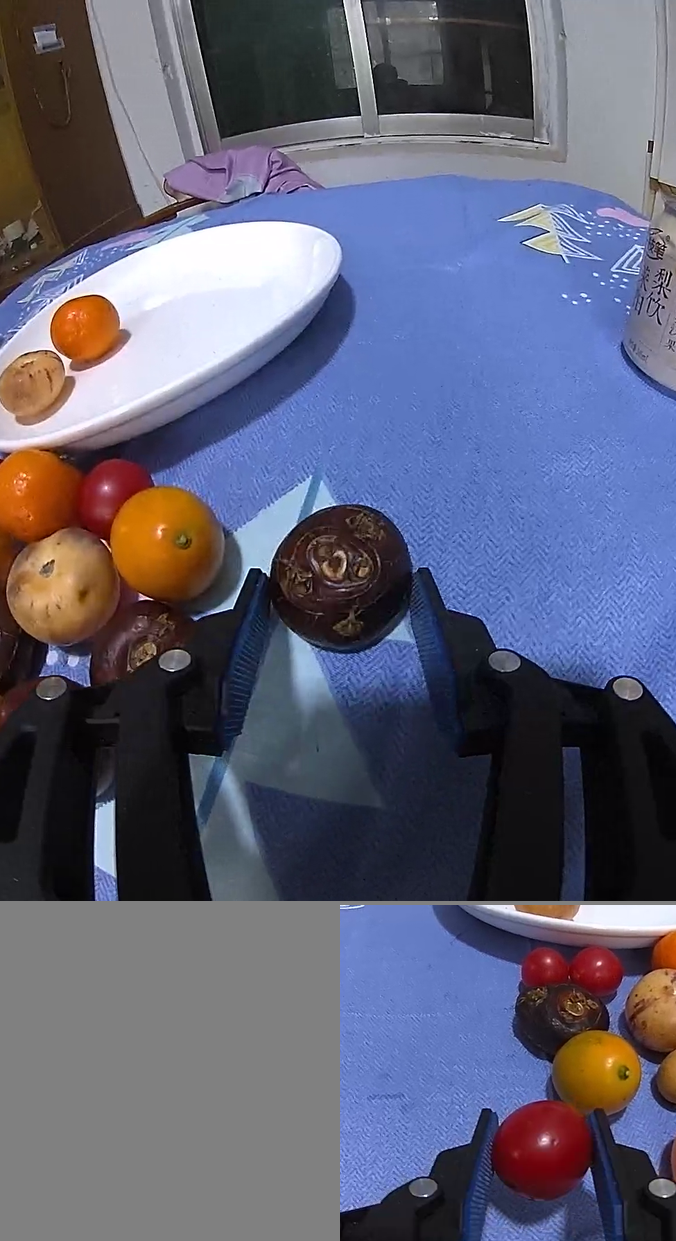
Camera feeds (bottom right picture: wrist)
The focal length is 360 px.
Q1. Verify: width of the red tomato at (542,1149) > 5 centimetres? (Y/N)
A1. N

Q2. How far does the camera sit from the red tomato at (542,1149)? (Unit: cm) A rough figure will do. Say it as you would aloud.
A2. Ten centimetres

